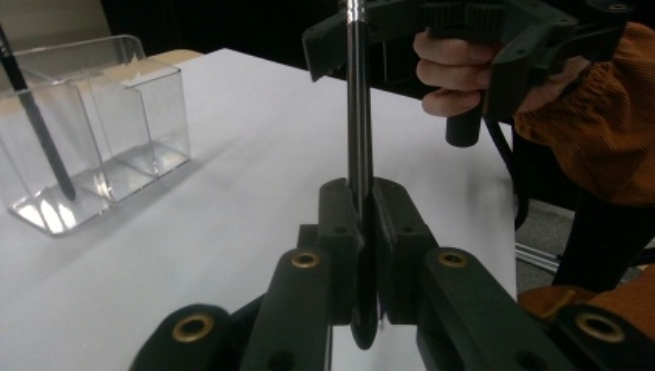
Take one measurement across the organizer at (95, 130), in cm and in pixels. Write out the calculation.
Real size ≈ 12.7 cm
Edges: (79, 44), (100, 214)
Size in the image = sqrt((100 - 79)^2 + (214 - 44)^2) = 171 px
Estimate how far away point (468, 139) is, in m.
0.244
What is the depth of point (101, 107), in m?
0.218
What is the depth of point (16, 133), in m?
0.182
